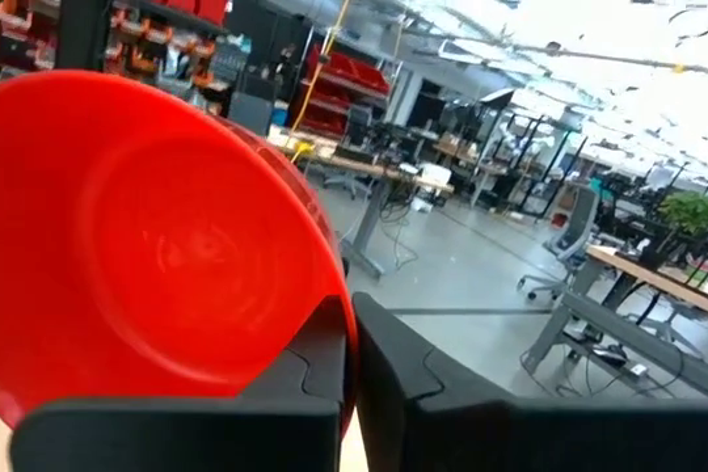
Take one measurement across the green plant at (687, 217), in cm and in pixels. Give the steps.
Physical size ≈ 20.5 cm
Opposite edges: (687, 192), (687, 234)
Size in the image = 234 − 192 = 42 px
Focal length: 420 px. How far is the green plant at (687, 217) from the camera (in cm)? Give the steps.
Depth = focal length × physical size / size in the image = 420 × 20.5 / 42 = 205.0 cm
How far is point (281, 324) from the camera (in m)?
0.135
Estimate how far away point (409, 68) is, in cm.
546.1
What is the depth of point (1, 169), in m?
0.118
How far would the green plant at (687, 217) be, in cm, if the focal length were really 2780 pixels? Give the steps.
Depth = focal length × physical size / size in the image = 2780 × 20.5 / 42 = 1356.9 cm
